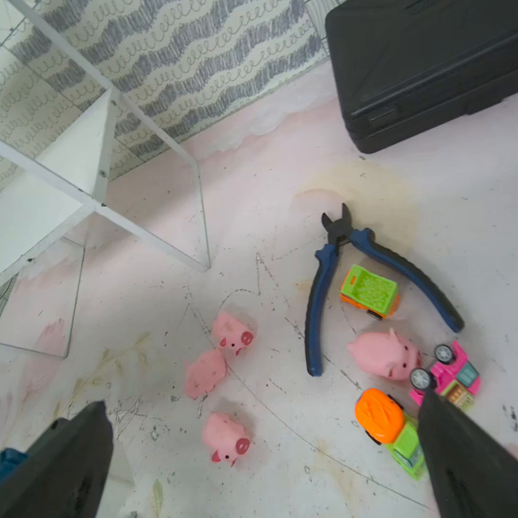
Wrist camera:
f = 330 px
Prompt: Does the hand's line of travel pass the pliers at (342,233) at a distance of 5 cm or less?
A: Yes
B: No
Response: B

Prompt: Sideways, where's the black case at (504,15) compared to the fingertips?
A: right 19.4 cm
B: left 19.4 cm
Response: A

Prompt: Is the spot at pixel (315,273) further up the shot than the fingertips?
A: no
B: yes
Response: B

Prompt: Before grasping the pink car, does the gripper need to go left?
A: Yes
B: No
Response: B

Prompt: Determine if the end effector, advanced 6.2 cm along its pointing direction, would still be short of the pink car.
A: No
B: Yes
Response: B

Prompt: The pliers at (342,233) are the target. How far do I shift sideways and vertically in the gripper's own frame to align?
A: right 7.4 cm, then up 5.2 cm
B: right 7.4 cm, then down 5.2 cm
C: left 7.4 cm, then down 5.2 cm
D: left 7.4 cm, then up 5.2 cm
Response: B

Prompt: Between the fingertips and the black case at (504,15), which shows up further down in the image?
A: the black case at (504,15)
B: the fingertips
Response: B

